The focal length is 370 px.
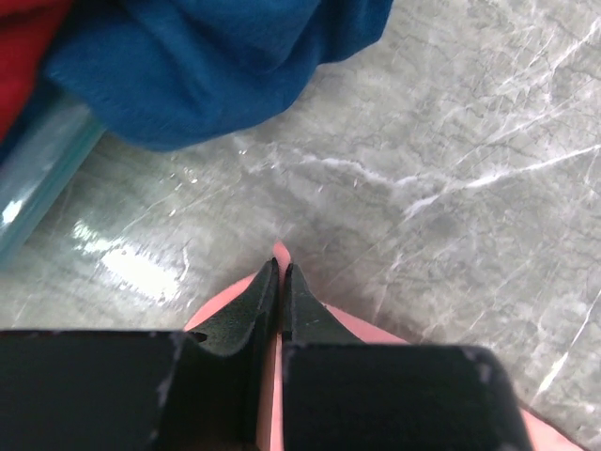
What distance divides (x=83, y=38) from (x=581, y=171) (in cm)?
24.7

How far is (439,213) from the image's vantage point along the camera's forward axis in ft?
0.666

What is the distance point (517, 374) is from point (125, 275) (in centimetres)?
23.8

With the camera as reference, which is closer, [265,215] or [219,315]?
[219,315]

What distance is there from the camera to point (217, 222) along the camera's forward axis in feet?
0.622

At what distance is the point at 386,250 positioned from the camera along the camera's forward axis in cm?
20.3

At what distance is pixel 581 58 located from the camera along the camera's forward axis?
0.199 meters

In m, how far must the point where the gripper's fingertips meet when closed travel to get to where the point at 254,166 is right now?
0.064

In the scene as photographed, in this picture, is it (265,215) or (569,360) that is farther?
(569,360)

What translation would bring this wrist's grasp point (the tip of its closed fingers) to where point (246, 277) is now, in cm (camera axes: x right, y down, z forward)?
(-2.2, 0.9, 4.7)

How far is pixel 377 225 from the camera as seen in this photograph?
20.0cm

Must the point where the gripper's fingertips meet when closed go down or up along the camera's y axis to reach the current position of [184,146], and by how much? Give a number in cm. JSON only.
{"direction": "up", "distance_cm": 4.3}

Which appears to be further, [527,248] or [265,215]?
[527,248]

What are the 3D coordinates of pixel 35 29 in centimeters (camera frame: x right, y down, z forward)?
(-5.7, -4.3, 7.9)

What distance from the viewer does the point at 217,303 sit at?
0.628 feet

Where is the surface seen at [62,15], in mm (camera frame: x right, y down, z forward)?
(-53, -48, 82)

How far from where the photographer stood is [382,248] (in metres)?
0.202

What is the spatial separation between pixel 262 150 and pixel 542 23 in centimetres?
16.3

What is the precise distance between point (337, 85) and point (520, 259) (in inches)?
5.74

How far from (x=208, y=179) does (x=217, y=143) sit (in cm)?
1.9

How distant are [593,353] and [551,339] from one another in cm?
3.2

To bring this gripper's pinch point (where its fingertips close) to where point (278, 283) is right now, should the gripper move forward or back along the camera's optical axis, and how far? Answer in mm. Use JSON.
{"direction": "back", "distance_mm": 32}

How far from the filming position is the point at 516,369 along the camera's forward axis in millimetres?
225

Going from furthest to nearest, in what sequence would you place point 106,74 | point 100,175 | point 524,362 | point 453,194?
point 524,362 > point 453,194 > point 100,175 > point 106,74

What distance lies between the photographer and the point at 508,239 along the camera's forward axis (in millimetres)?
210

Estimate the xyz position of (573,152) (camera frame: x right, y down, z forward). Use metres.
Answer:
(0.156, -0.043, 0.207)

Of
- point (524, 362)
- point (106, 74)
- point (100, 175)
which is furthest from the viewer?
point (524, 362)
